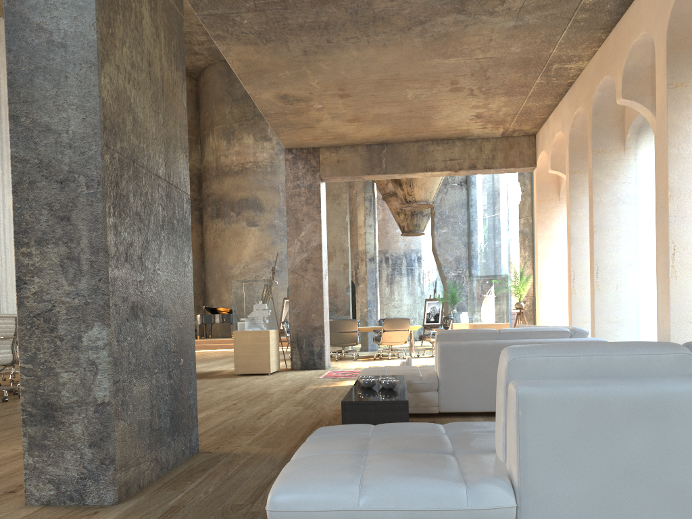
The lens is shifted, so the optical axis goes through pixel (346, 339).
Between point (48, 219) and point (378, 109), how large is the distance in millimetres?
6712

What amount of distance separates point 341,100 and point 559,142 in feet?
10.9

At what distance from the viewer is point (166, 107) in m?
3.42

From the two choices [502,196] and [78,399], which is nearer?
[78,399]

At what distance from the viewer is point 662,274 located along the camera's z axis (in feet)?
17.4

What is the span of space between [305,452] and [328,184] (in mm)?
15950

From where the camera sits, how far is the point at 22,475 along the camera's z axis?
3.32 m

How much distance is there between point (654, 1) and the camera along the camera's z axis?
209 inches

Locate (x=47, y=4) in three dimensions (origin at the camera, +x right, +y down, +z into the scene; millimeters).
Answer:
(-1338, -1504, 2663)

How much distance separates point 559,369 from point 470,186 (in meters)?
25.8

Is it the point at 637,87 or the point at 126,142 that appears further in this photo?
the point at 637,87

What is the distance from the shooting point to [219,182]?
80.0 ft

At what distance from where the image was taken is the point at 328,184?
17.2m

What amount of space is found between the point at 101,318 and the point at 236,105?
76.9 feet

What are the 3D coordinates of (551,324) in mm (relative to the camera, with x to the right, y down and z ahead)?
(3480, -255, 10044)

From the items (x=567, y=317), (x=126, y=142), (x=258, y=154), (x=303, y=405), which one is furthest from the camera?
(x=258, y=154)

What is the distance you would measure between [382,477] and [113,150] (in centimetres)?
205

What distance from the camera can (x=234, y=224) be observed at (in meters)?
24.1

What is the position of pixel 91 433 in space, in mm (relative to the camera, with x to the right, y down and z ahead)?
(-1159, 427, 2704)

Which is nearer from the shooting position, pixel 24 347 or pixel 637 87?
pixel 24 347

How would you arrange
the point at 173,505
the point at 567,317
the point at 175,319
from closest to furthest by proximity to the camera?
the point at 173,505, the point at 175,319, the point at 567,317

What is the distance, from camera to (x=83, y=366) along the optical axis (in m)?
2.70

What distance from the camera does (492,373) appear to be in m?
4.82
